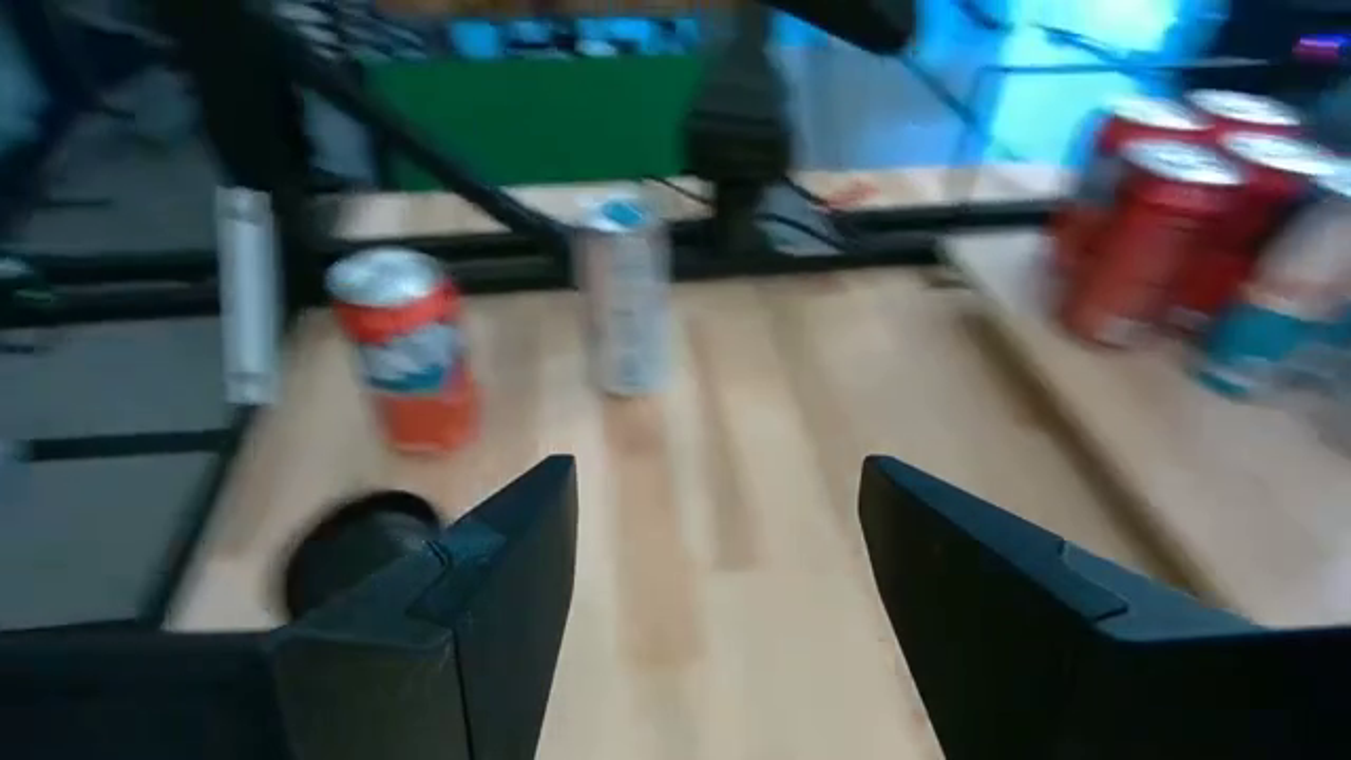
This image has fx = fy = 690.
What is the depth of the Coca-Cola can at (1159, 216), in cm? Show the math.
Physical span ≈ 12.4 cm
Edges: (1102, 342), (1191, 146)
Span in pixels = √((1191 − 1102)² + (342 − 146)²) = 215 px
Depth = focal length × physical span ÷ span in pixels = 690 × 12.4 ÷ 215 = 39.8 cm
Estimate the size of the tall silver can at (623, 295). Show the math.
Physical span ≈ 13.5 cm
Edges: (617, 195), (630, 393)
Span in pixels = √((630 − 617)² + (393 − 195)²) = 198 px
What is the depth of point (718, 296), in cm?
57.5
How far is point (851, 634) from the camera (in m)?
0.354
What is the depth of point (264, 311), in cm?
48.7
